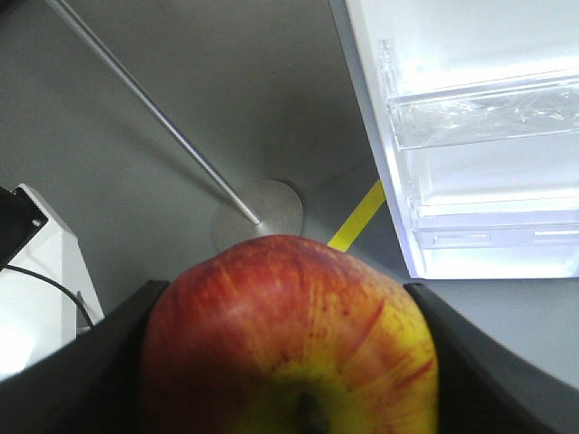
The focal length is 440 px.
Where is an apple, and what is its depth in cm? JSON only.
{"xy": [280, 336], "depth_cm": 8.6}
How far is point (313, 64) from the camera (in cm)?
152.6
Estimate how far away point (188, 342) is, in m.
0.082
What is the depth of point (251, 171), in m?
1.408
